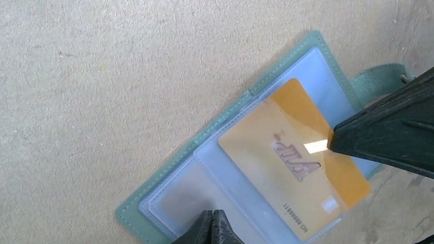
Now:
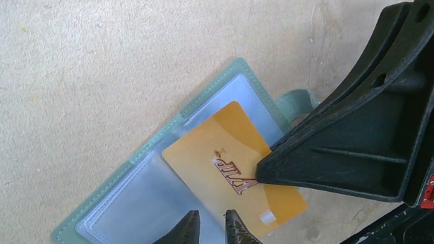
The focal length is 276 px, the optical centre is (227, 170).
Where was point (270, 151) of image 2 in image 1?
moved
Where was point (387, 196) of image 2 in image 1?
moved
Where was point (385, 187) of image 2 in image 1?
moved
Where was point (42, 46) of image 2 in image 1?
[114, 13]
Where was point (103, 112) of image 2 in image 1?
[169, 87]
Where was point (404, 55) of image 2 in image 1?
out of view
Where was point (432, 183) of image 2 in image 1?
out of view
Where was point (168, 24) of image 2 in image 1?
out of view
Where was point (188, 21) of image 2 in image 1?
out of view
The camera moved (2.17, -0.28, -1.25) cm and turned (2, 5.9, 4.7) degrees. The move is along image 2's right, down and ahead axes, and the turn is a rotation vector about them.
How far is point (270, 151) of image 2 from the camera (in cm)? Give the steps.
In image 1: it moved, so can't triangulate
Estimated depth ≈ 17.0 cm
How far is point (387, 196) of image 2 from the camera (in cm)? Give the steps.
In image 1: it moved, so can't triangulate
Estimated depth ≈ 15.0 cm
